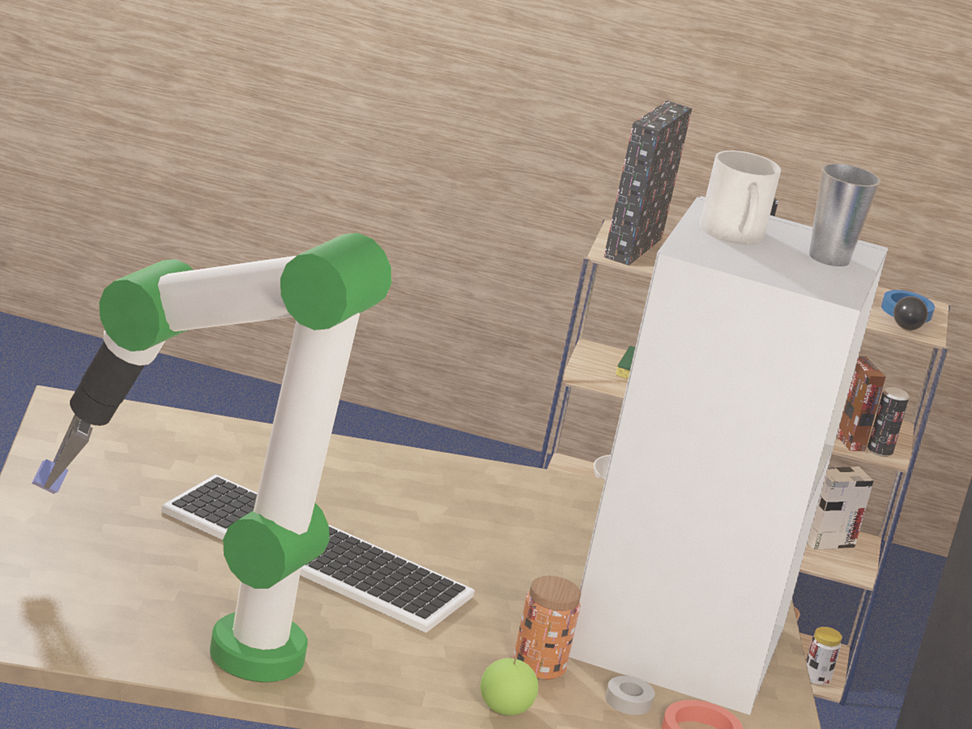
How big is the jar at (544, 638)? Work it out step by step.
Actual size ≈ 13.1 cm
Edge pixels: (536, 675), (559, 576)
Apparent size = √((559 - 536)² + (675 - 576)²) = 102 px
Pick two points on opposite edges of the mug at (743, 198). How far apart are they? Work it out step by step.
Actual size ≈ 8.2 cm
Edge pixels: (708, 189), (771, 205)
Apparent size = √((771 - 708)² + (205 - 189)²) = 65 px
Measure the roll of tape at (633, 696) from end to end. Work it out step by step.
Actual size ≈ 6.0 cm
Edge pixels: (606, 689), (652, 701)
Apparent size = √((652 - 606)² + (701 - 689)²) = 48 px
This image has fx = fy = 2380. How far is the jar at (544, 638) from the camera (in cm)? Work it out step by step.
Depth = focal length × actual size / apparent size = 2380 × 13.1 / 102 = 305.7 cm
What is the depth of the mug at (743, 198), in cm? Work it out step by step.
Depth = focal length × actual size / apparent size = 2380 × 8.2 / 65 = 300.2 cm
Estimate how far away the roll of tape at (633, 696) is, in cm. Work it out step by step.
Depth = focal length × actual size / apparent size = 2380 × 6.0 / 48 = 297.5 cm
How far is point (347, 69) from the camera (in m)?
5.48
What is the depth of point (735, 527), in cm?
302.5
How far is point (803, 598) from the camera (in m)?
5.33
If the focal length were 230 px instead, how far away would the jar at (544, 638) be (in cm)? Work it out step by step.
Depth = focal length × actual size / apparent size = 230 × 13.1 / 102 = 29.5 cm
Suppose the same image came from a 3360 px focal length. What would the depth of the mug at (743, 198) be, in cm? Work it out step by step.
Depth = focal length × actual size / apparent size = 3360 × 8.2 / 65 = 423.9 cm
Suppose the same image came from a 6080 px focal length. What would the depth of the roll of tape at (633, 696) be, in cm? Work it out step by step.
Depth = focal length × actual size / apparent size = 6080 × 6.0 / 48 = 760.0 cm
